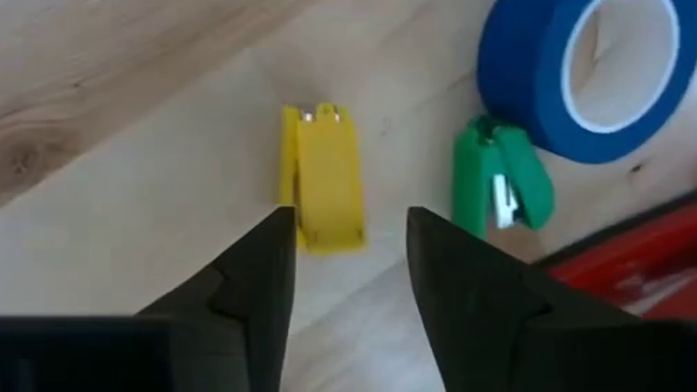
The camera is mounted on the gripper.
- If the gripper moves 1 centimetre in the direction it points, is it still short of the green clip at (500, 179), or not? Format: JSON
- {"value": true}
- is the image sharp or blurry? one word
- Blurry
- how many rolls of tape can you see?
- There is one roll of tape in view.
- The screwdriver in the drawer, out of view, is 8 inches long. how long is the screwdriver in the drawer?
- The screwdriver is 8 inches long.
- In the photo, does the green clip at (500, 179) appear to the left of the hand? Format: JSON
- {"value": false}
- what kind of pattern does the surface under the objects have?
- It has a light wood grain with a few darker knots.
